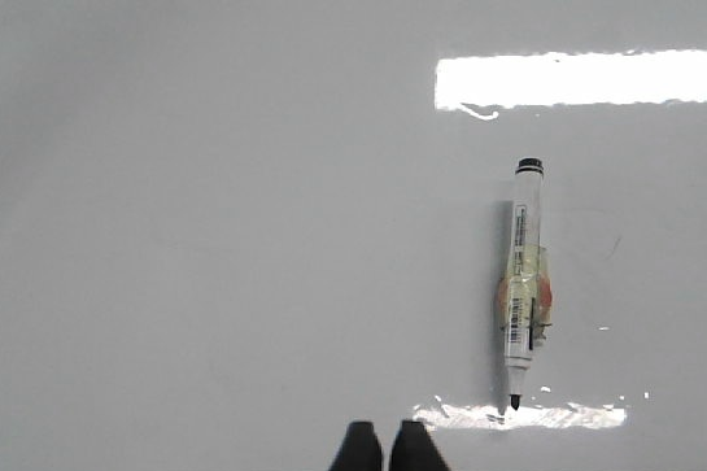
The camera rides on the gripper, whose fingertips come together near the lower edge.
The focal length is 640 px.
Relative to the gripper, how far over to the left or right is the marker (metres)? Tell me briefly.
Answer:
0.074 meters to the right.
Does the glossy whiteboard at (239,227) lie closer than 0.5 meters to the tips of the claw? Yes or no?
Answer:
Yes.
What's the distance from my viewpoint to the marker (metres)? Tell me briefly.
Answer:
0.331 meters or so.
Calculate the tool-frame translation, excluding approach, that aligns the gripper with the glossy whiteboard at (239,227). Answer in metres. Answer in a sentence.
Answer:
Move the gripper 0.081 meters to the left and 0.026 meters down.
